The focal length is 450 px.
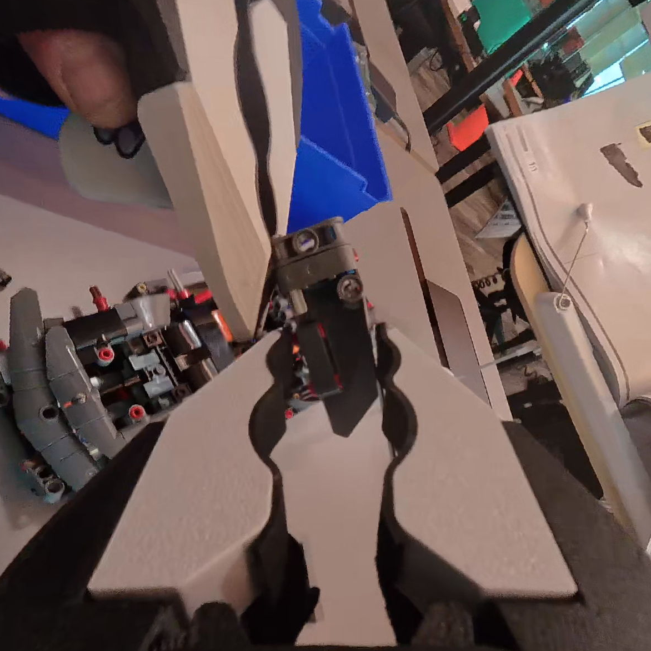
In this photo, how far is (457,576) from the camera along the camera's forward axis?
0.060 metres

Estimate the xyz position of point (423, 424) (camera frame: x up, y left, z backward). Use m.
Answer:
(-0.021, -0.021, -0.091)

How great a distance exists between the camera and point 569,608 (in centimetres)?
5.6

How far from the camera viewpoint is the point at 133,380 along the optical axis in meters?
0.224

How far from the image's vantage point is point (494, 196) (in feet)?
15.248

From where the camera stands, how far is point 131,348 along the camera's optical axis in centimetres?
23.7

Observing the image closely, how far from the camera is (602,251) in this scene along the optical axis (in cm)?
36.0

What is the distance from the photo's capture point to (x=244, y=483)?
0.251 ft

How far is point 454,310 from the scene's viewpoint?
2.157 ft

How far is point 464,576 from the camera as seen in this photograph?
0.060 meters

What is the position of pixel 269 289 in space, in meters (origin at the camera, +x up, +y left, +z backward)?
(0.009, 0.016, -0.134)

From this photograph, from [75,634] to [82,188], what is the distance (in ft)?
0.396

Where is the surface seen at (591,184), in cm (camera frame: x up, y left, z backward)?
(11.3, -22.2, -38.1)
